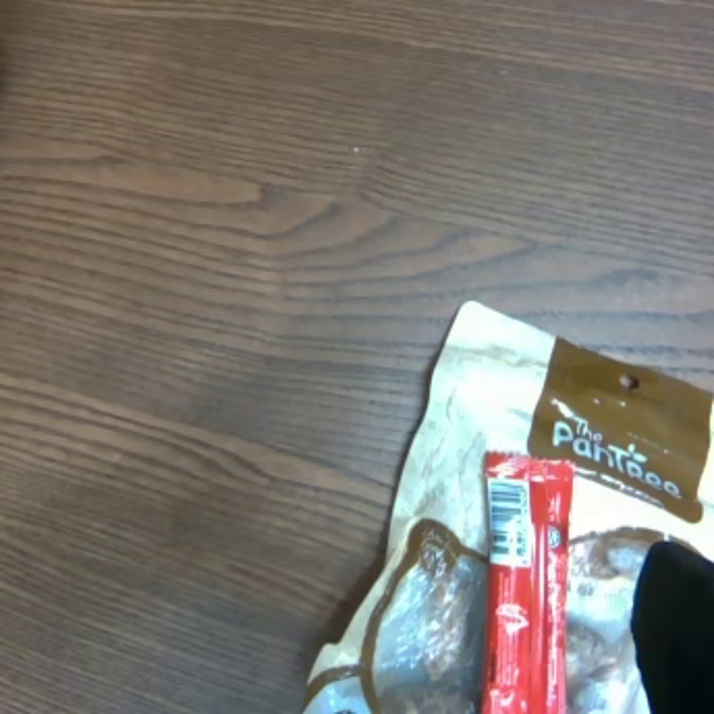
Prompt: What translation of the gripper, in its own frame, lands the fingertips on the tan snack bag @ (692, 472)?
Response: right by 17.1 cm / down by 9.4 cm / forward by 15.0 cm

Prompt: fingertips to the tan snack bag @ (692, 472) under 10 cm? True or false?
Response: false

